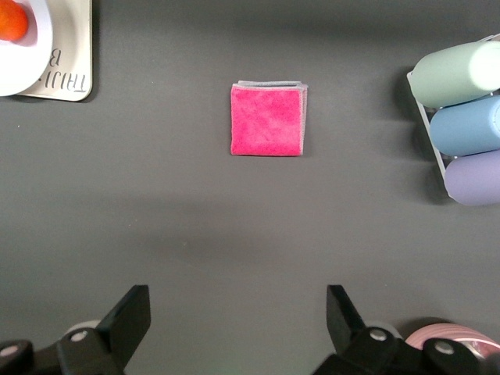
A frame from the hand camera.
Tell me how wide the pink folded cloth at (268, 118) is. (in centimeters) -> 12.2cm or so.
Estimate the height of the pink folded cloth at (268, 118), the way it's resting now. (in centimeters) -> Its top is 1.8cm up.
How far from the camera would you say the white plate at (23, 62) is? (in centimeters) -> I'd say 53.5cm.
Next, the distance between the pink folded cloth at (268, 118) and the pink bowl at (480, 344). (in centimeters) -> Approximately 53.1cm.
